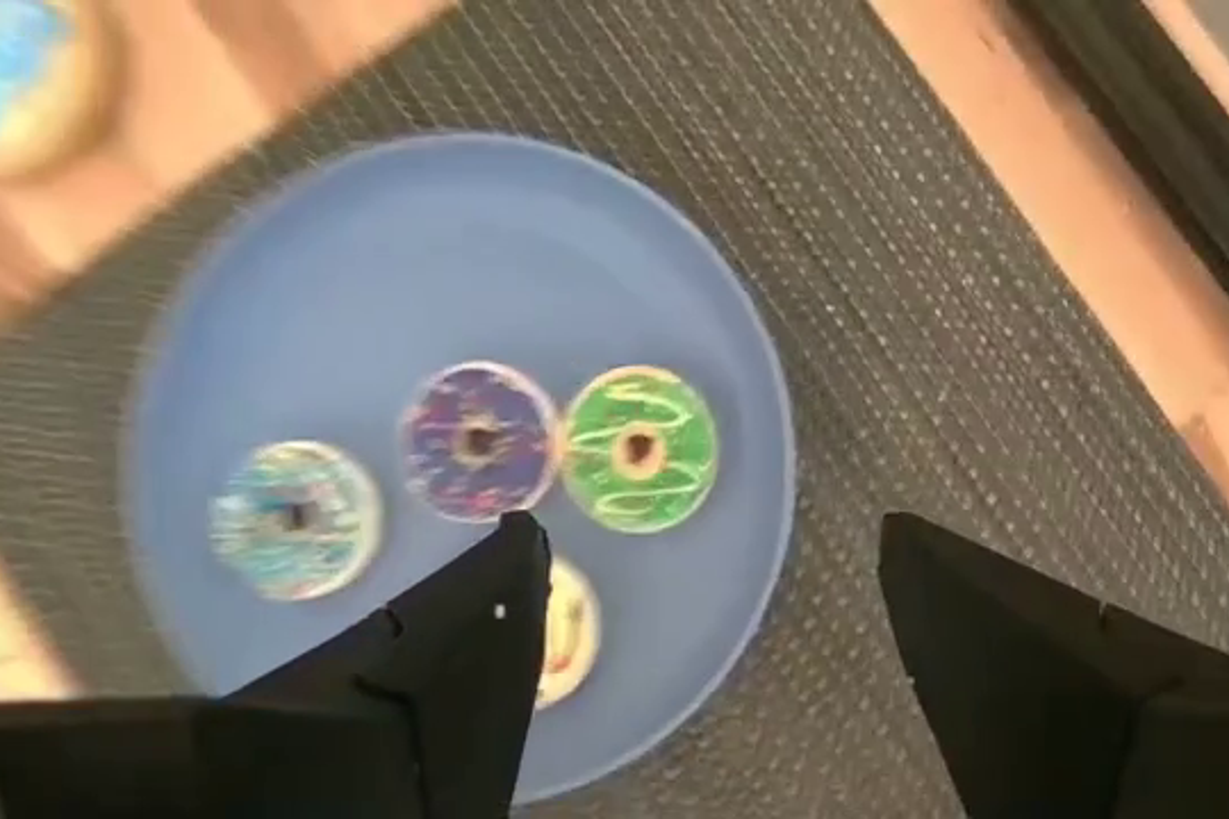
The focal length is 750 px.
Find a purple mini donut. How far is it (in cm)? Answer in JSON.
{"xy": [479, 417], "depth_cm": 21.2}
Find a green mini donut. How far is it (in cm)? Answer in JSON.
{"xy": [640, 456], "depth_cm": 21.3}
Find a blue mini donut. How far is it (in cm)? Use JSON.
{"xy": [297, 508], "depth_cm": 21.9}
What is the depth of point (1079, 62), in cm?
22.6
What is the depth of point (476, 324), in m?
0.23
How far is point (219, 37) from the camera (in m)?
0.24
